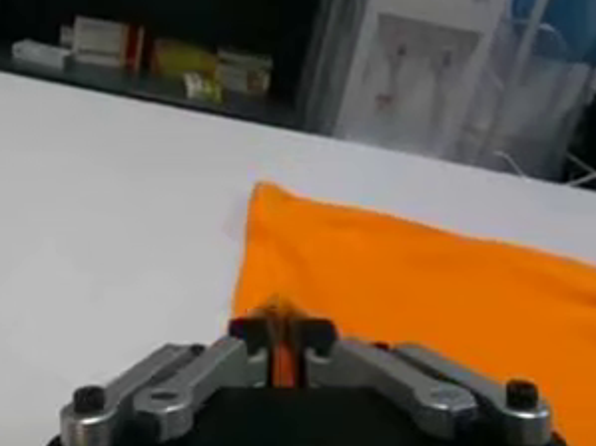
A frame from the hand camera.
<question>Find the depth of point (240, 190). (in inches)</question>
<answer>18.9 inches</answer>
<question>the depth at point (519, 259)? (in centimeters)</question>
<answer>46.9 centimeters</answer>
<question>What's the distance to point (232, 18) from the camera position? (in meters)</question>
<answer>1.695 meters</answer>
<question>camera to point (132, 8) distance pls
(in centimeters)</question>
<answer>166.3 centimeters</answer>
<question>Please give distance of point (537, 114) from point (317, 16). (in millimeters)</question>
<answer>738 millimeters</answer>
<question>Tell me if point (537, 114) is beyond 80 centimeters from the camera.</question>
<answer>yes</answer>
